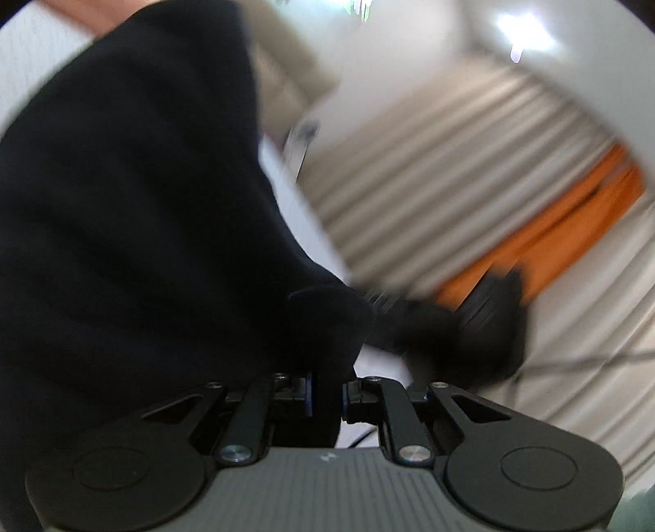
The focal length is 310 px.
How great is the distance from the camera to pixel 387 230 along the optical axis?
70.26 inches

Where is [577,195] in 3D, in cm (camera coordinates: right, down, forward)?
(148.4, -58.2, 128.3)

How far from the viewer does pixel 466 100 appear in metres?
1.66

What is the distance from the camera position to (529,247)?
4.683ft

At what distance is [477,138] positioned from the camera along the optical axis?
1601mm

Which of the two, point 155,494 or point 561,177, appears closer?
point 155,494

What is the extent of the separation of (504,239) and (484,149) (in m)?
0.61

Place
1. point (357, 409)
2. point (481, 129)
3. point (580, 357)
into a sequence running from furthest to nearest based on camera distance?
point (481, 129) > point (580, 357) > point (357, 409)

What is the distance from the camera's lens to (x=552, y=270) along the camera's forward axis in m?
1.37

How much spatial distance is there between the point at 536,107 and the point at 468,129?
1.975ft

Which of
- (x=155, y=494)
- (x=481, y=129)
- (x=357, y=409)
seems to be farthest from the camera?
(x=481, y=129)

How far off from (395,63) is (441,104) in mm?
458

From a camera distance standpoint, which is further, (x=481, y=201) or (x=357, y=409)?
(x=481, y=201)

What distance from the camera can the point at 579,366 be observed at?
1.26 metres

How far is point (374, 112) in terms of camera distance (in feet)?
6.60

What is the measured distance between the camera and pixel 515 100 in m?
1.51

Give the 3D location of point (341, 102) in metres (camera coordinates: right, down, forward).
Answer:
(0.089, -1.372, 1.865)

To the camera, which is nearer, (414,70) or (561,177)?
(561,177)

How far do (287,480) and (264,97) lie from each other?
5.867 ft

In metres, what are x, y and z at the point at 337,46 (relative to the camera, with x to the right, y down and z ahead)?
(0.056, -1.574, 1.464)

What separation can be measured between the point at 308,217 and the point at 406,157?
1.02m

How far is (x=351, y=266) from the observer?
184.4cm

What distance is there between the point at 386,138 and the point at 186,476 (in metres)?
2.20
